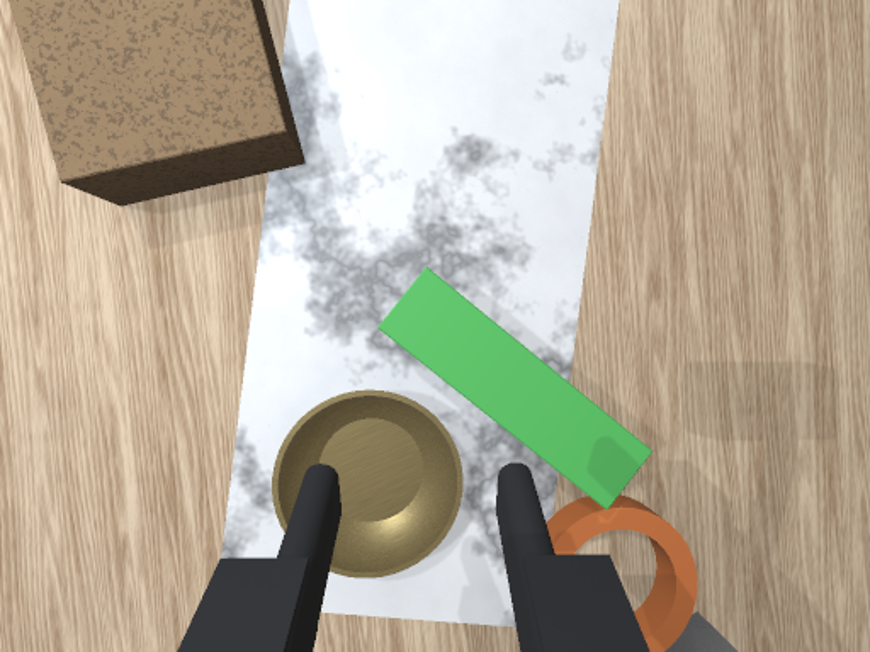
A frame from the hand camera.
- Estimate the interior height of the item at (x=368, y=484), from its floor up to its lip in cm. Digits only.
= 2.7
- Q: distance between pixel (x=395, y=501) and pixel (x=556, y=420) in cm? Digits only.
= 12.4
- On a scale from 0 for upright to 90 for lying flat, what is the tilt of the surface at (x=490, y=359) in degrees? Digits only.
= 90
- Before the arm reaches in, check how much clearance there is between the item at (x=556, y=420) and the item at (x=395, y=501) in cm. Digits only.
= 2.1
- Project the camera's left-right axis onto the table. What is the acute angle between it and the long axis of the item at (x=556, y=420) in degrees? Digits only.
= 39
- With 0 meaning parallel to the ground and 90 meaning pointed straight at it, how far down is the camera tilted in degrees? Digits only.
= 85
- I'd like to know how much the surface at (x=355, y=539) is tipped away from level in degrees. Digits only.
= 45
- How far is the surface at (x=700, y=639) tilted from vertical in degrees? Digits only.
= 0
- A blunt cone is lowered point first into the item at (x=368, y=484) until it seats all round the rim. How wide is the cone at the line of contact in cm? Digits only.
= 10.6
